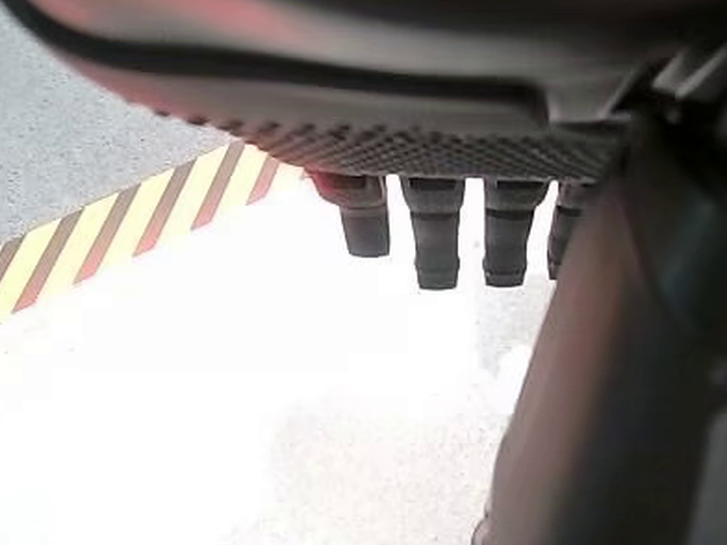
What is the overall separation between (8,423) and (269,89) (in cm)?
57.5

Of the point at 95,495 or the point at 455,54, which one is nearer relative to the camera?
the point at 455,54

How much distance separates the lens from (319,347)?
52.4 cm

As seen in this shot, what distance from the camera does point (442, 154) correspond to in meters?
0.082

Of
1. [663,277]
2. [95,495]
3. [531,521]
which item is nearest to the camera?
[663,277]

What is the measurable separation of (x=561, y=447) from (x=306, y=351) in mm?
474

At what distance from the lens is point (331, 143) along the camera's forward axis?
0.082m

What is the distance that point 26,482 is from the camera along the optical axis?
0.516 metres

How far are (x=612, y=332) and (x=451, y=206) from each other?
11.8 cm

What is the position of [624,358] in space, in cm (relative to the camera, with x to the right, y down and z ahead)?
(2.6, 0.8, 5.2)

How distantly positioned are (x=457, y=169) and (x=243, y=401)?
1.522ft

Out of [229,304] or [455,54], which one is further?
[229,304]

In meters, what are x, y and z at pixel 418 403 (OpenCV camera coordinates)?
(0.049, 0.116, 0.492)

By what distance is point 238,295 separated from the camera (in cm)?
55.7

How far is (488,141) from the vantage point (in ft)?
0.240

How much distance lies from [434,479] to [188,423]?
0.725ft

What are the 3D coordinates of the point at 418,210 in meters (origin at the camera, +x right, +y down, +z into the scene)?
(0.017, -0.018, 0.166)

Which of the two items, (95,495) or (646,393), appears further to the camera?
(95,495)

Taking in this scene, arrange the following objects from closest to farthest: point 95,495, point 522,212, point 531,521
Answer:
point 531,521
point 522,212
point 95,495

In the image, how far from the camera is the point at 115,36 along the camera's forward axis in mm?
65

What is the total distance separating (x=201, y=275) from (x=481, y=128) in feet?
1.741

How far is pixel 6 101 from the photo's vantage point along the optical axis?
68.3 cm

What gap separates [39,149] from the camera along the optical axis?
0.656 meters
